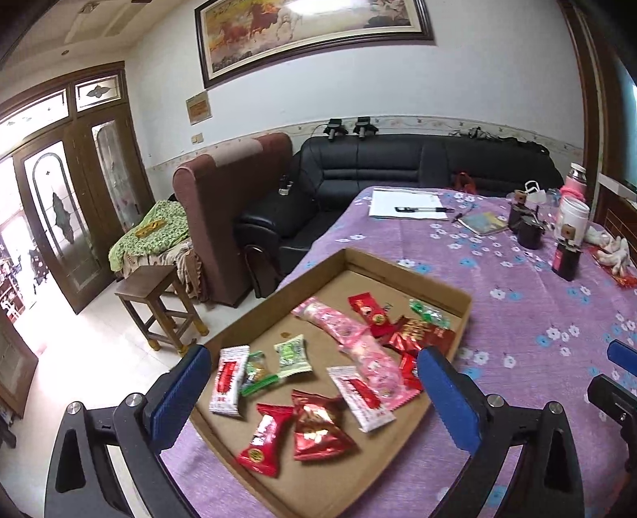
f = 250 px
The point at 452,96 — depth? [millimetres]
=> 1231 millimetres.
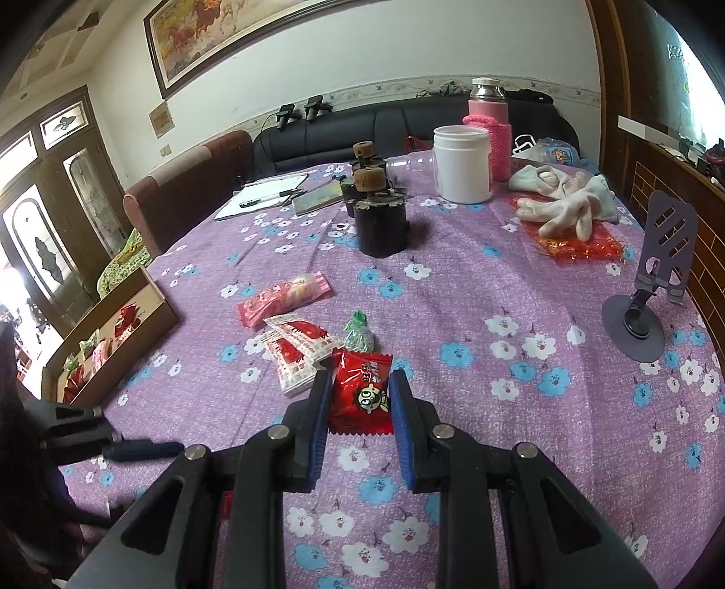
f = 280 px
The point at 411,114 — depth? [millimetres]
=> 1139 millimetres.
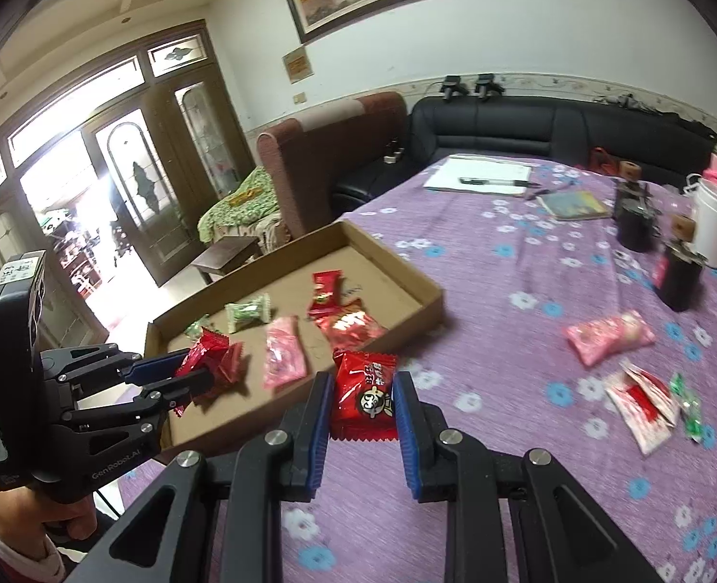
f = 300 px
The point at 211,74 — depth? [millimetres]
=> 2288 millimetres.
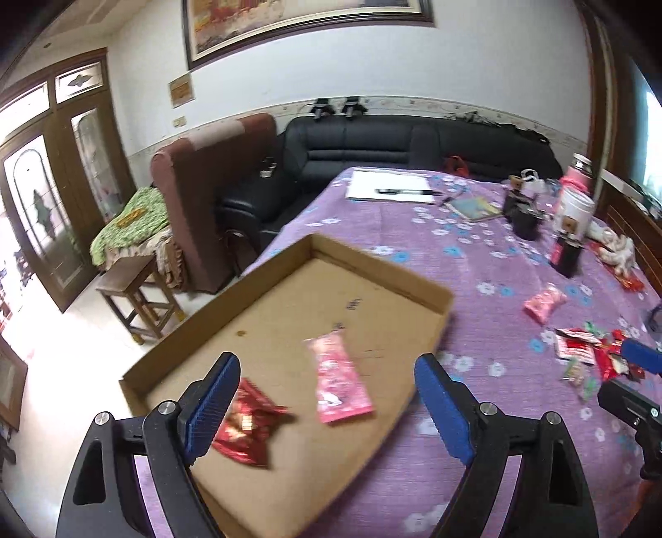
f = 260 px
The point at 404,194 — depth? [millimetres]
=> 519 millimetres.
